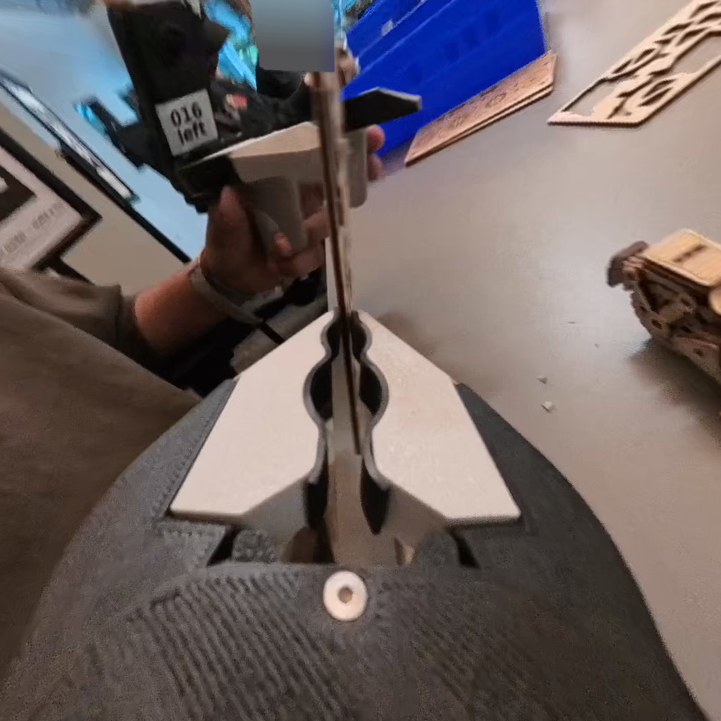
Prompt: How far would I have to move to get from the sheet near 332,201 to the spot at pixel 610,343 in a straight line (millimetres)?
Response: 144

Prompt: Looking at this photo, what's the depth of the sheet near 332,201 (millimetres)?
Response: 107

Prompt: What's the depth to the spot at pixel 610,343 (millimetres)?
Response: 170

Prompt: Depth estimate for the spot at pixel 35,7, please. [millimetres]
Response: 3602

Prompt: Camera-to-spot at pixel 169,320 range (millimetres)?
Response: 380

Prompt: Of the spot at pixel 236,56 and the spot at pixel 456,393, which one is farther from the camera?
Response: spot at pixel 236,56

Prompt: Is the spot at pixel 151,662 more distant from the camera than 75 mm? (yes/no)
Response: no

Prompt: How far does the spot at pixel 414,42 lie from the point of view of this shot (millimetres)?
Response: 404

